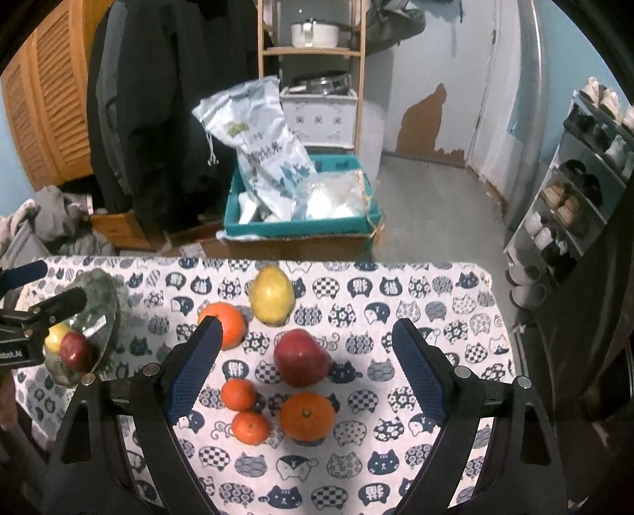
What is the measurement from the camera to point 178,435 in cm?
22.5

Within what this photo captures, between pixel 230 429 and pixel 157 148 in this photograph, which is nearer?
pixel 230 429

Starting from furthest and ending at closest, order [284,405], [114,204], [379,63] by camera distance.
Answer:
[379,63]
[114,204]
[284,405]

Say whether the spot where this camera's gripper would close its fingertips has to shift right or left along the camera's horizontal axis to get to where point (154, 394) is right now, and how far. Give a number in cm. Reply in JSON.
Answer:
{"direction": "left", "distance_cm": 5.0}

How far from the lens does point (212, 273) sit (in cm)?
38.9

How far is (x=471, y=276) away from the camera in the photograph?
1.198 feet

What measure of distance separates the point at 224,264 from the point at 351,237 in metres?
0.294

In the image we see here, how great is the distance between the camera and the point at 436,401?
2.50 inches

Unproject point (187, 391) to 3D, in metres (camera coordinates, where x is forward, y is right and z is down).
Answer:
(0.071, -0.043, 0.049)

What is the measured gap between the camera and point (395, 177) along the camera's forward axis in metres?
1.334

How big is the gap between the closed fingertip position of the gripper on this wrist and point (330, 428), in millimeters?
189

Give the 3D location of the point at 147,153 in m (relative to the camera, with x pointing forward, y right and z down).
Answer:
(0.472, -0.391, -0.253)

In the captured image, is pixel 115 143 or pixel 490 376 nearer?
pixel 490 376

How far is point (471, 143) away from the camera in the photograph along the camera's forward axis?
4.355 ft

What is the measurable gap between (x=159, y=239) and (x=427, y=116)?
66.02 inches

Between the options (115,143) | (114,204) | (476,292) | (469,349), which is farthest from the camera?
(114,204)

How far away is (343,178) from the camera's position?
496 mm

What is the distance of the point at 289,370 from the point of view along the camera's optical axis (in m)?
0.260

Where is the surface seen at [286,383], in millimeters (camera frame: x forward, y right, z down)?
(273, -25, 157)

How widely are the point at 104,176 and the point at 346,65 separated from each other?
0.937 m

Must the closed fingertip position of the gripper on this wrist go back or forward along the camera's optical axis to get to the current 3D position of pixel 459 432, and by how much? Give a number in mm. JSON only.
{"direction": "back", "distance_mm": 84}

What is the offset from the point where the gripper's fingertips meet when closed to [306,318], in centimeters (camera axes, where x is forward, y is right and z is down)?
(22.8, -0.2, 5.6)

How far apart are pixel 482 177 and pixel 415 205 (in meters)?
0.748

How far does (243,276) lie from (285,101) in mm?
509

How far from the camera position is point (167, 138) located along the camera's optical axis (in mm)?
492

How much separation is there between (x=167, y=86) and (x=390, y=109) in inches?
52.02

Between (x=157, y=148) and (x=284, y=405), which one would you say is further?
(x=157, y=148)
